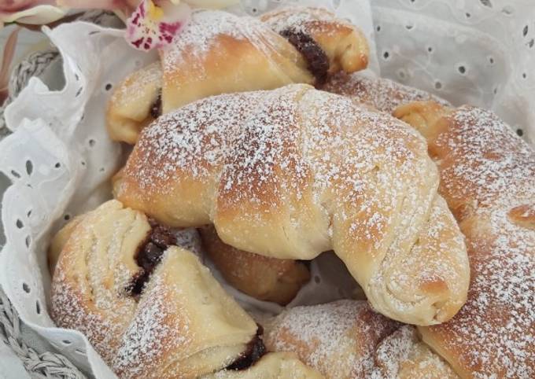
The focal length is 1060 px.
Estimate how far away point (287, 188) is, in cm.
34.8
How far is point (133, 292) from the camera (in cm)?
36.0
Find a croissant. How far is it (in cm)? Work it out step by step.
Pixel: (309, 192)
Endpoints: (145, 129), (466, 258)
Span in pixels = √((466 − 145)² + (258 − 129)²) = 346 px
Physical span ≈ 11.5 cm
Depth = focal length × physical span / span in pixels = 1060 × 11.5 / 346 = 35.2 cm
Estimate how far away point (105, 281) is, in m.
0.361
